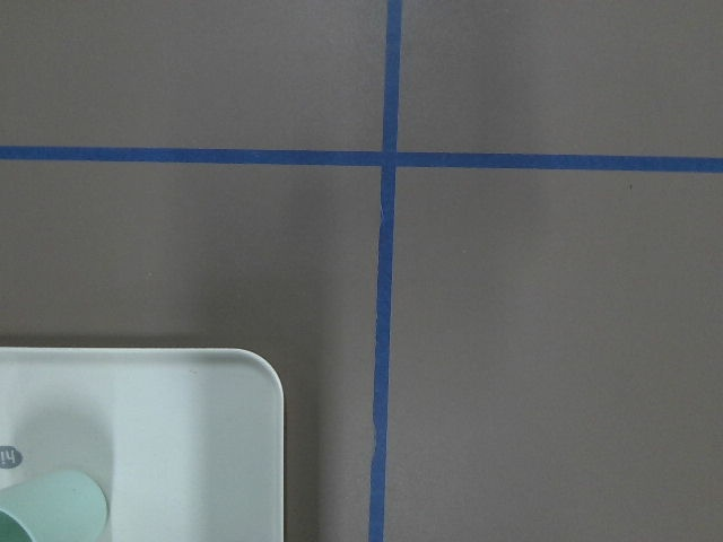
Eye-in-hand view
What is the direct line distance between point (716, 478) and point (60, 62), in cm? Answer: 54.3 centimeters
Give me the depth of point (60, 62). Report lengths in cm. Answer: 37.5 centimeters
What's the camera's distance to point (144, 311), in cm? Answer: 37.0 centimeters
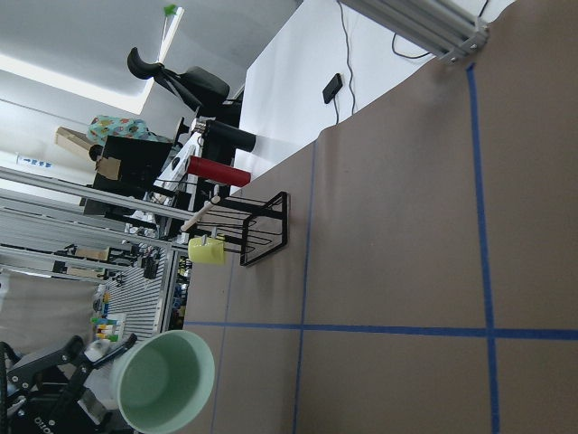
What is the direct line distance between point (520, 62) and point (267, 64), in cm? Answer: 123.0 centimeters
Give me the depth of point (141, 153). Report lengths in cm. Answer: 221.1 centimeters
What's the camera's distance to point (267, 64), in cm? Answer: 160.7 centimeters
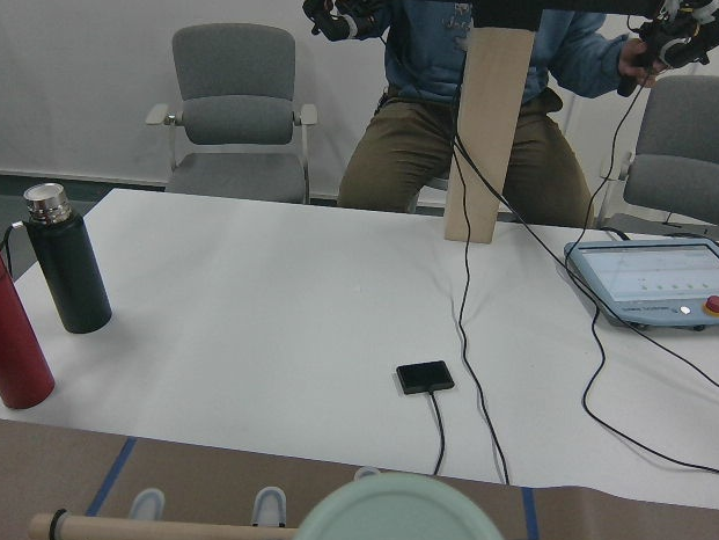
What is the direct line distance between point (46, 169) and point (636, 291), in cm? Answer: 261.6 centimeters
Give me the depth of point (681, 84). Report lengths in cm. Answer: 165.5 centimeters
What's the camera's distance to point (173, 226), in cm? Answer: 108.2 centimeters
